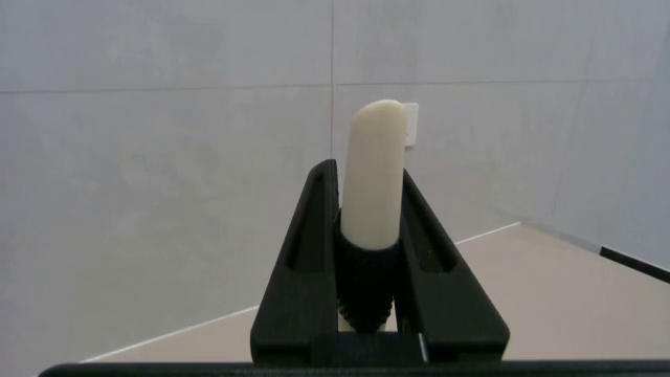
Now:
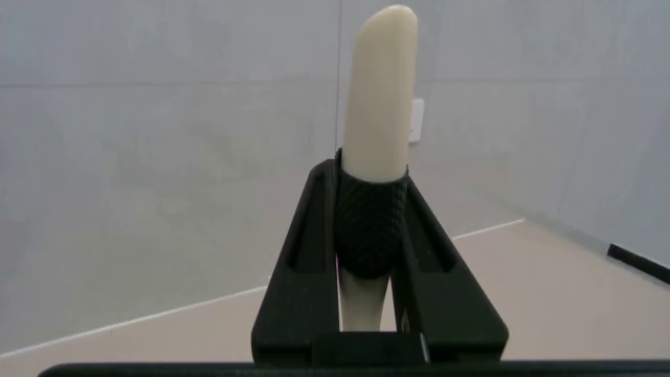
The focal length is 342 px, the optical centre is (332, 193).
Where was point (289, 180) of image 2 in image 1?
[284, 190]
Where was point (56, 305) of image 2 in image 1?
[31, 336]
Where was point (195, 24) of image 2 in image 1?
[183, 28]
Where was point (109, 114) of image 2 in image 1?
[92, 123]
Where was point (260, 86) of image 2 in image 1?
[252, 92]
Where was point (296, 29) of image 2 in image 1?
[288, 34]
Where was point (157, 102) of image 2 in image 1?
[144, 109]
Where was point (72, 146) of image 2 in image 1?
[51, 158]
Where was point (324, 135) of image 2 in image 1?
[318, 142]
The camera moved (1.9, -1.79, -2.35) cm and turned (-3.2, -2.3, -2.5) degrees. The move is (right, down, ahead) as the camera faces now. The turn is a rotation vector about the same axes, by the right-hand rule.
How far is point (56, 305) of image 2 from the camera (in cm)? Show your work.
Same point in image 1: (31, 336)
Lens distortion: small
With the camera's turn undone = (31, 336) rotated by (3.2, 2.3, 2.5) degrees = (55, 298)
Shift in y = 298 - 305 = -7 px, too small to triangulate
Estimated depth ≈ 49.9 cm
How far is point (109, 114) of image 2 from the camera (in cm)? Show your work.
Same point in image 1: (92, 123)
Lens distortion: small
With the camera's turn undone = (92, 123) rotated by (3.2, 2.3, 2.5) degrees = (112, 95)
Shift in y = 95 - 114 = -19 px
Pixels from centre = 95 - 193 = -98 px
Depth = (focal length · move down - pixels from centre · move ahead) / shift = (342 · (-1.79) - (-98) · (-2.35)) / (-19) = (-612.18 - 230.3) / (-19) = -842.48 / (-19) = 44.3 cm
